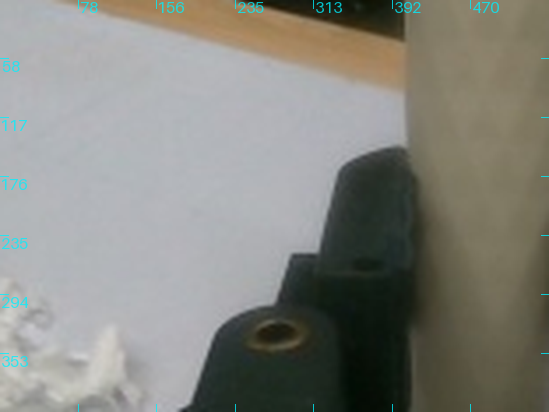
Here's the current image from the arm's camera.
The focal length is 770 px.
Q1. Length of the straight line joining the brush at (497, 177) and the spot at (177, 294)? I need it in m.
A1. 0.264 m

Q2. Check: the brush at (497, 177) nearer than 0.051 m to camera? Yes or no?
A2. No

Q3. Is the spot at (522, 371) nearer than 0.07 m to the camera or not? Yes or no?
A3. No

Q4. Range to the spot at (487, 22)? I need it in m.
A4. 0.081 m

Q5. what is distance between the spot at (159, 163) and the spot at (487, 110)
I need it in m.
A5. 0.343 m

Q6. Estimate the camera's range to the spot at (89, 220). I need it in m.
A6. 0.383 m

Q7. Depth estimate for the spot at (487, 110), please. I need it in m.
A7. 0.084 m

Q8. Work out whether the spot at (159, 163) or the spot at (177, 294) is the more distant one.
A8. The spot at (159, 163)

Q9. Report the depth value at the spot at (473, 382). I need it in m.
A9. 0.094 m

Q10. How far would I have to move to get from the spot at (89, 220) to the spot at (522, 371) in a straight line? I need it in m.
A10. 0.312 m

